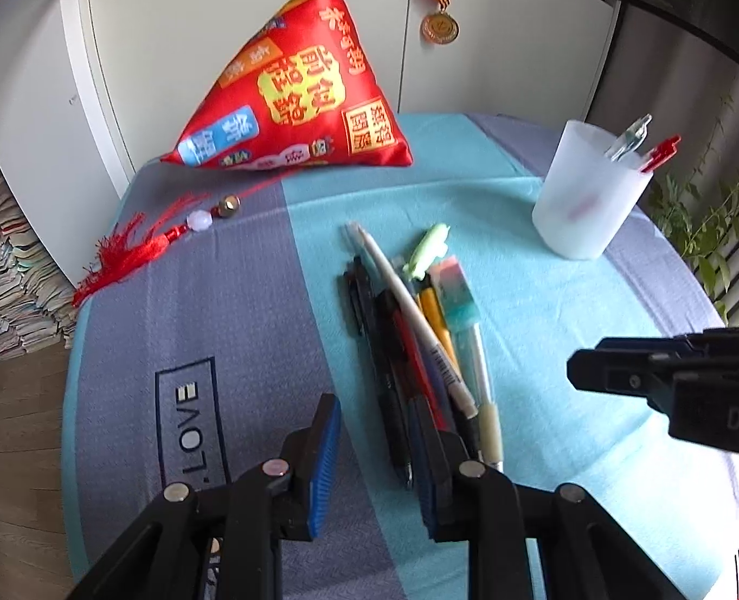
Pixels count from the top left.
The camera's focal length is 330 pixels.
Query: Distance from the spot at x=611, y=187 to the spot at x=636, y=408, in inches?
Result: ~5.8 in
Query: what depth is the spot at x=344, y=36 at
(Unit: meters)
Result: ~0.199 m
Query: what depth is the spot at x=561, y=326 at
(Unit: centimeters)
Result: ~19.3 cm
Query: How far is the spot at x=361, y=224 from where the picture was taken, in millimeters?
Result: ~239 mm
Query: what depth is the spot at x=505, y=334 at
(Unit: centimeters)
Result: ~18.8 cm
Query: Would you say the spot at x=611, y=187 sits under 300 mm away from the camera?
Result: yep
